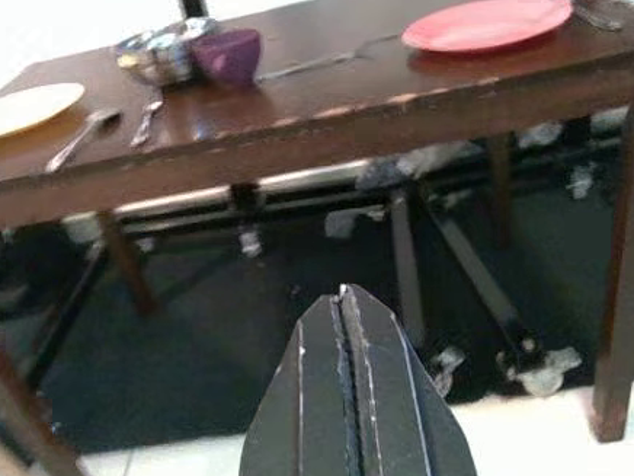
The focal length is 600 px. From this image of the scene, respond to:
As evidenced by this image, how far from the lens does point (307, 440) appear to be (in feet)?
0.241

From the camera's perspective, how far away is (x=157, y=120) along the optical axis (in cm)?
72.4

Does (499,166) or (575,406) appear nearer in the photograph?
(575,406)

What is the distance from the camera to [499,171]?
1363 millimetres

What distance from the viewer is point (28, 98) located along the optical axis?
2.897ft

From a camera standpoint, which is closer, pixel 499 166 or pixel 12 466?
pixel 12 466

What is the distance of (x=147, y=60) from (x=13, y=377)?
1.646 ft

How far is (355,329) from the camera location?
9.1cm

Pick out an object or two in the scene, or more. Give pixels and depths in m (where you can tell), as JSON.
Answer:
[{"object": "dark brown wooden bench", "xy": [300, 105]}, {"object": "metal bowl", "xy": [157, 51], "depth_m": 0.810}, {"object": "round red plate", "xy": [487, 24], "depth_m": 0.764}, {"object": "pale yellow plate", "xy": [5, 111], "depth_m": 0.855}, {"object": "purple cup", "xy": [229, 57], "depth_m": 0.740}]

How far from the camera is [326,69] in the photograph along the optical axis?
29.89 inches

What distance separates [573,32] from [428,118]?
22.0 cm

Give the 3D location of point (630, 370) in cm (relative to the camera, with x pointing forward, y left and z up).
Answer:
(86.7, -45.4, -19.2)

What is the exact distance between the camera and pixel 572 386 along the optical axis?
105.5 cm

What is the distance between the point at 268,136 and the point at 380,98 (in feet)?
0.419

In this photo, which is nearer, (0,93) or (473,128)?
(473,128)

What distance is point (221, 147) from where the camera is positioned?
0.645 metres

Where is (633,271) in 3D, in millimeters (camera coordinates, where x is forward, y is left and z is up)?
(782, -414, -44)

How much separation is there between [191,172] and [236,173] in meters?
0.051
